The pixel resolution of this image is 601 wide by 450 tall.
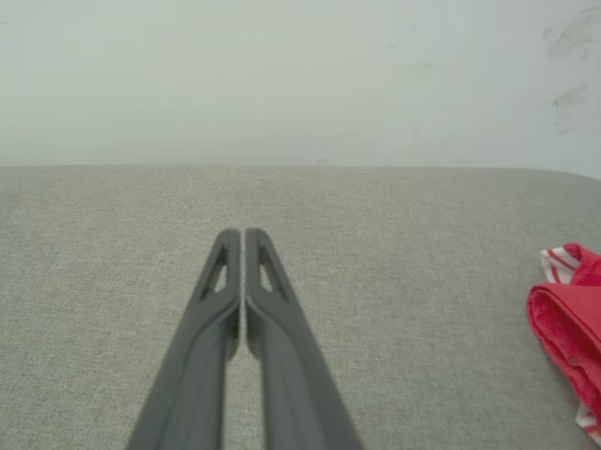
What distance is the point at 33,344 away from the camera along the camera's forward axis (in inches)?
9.68

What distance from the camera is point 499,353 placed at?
10.59 inches

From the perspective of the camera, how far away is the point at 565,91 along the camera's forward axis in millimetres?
614

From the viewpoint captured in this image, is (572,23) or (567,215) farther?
(572,23)

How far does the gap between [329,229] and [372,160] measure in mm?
348

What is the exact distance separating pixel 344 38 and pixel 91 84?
40.6cm

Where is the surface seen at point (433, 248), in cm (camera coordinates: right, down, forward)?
(10.8, 1.9, 34.9)

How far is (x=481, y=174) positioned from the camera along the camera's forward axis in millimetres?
475

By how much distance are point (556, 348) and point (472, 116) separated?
45.1 centimetres

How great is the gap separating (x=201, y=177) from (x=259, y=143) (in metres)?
0.229

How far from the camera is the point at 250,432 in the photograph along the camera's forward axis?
8.52 inches

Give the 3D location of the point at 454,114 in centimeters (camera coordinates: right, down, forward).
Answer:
(22.8, -16.8, 63.4)

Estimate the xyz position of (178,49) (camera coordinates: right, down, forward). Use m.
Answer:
(-0.184, -0.268, 0.575)

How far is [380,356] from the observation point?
25.9cm

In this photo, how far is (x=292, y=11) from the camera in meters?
0.551

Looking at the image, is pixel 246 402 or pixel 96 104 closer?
pixel 246 402

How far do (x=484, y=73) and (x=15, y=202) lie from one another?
2.096ft

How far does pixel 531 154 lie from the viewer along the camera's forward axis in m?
0.670

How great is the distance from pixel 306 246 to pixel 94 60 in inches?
19.51

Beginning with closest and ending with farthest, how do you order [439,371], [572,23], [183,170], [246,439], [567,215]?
1. [246,439]
2. [439,371]
3. [567,215]
4. [183,170]
5. [572,23]

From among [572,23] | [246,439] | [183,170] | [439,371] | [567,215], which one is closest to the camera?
[246,439]

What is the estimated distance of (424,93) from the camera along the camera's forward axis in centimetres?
61.7

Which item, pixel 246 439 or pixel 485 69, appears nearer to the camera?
pixel 246 439
